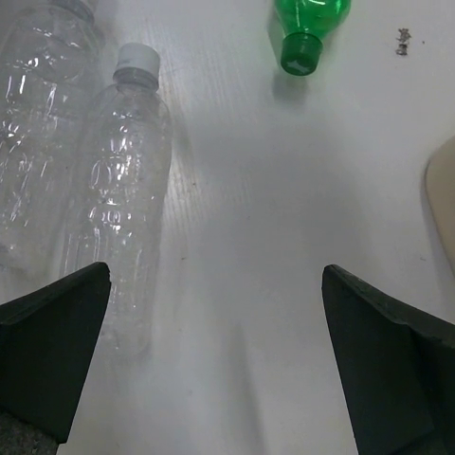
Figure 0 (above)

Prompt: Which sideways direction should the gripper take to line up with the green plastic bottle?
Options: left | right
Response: right

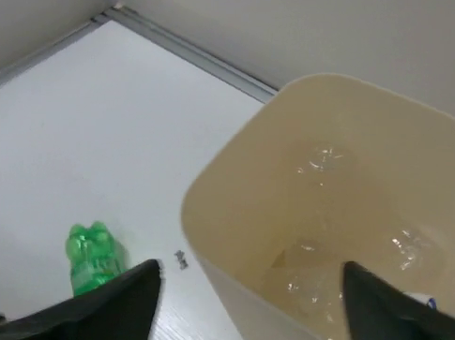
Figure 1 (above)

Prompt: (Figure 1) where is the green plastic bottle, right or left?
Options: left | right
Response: left

